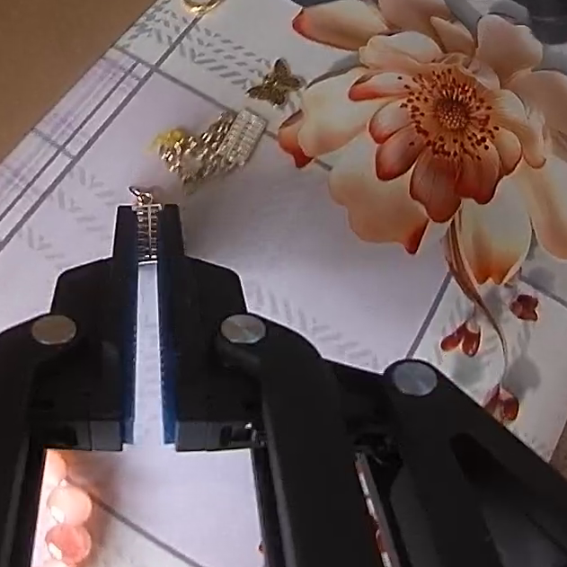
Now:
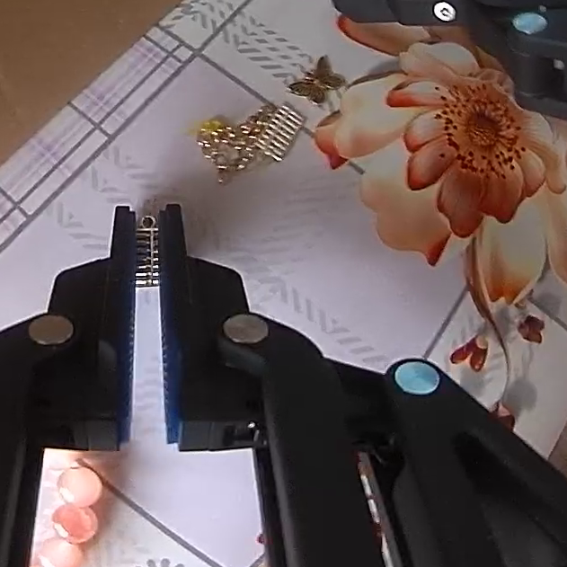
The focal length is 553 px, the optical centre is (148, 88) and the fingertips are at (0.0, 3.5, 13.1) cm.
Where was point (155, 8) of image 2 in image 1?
[110, 29]
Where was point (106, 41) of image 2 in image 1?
[61, 65]
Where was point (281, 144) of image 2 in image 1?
[244, 148]
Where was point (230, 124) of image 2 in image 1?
[191, 134]
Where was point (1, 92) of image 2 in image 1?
out of view
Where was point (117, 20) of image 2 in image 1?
[70, 43]
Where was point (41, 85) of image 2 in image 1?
[0, 113]
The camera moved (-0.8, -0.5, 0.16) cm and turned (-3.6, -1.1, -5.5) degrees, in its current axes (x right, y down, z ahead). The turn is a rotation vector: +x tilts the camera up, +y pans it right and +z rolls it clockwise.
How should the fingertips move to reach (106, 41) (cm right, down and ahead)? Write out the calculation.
In image 1: (61, 65)
Lens distortion: small
With the camera's turn undone = (61, 65) rotated by (3.6, 1.1, 5.5) degrees = (76, 22)
Parallax in x = 76 - 106 = -30 px
Pixels from centre = 76 - 148 = -72 px
Depth = (focal length · move right - pixels from centre · move ahead) / parallax = (553 · (-0.8) - (-72) · 0.16) / (-30) = (-442.4 - (-11.52)) / (-30) = -430.88 / (-30) = 14.4 cm
Right of the camera = (x - centre x) · depth / focal length = (106 - 148) · 14.4 / 553 = -1.1 cm
Down from the camera = (y - centre y) · depth / focal length = (41 - 88) · 14.4 / 553 = -1.2 cm
From the fingertips = (right, down, depth) - fingertips = (-1.1, -1.2, 14.4) - (0.0, 3.5, 13.1) = (-1.1, -4.7, 1.3) cm
Would closing now pinch that exact spot? no
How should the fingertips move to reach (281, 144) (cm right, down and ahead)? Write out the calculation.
In image 1: (244, 148)
Lens distortion: too large to triangulate
Depth by eye ≈ 14.0 cm
Right of the camera = (x - centre x) · depth / focal length = (281 - 148) · 14.0 / 553 = 3.4 cm
Down from the camera = (y - centre y) · depth / focal length = (144 - 88) · 14.0 / 553 = 1.4 cm
From the fingertips = (right, down, depth) - fingertips = (3.4, 1.4, 14.0) - (0.0, 3.5, 13.1) = (3.4, -2.1, 0.9) cm
Would closing now pinch that exact spot? maybe
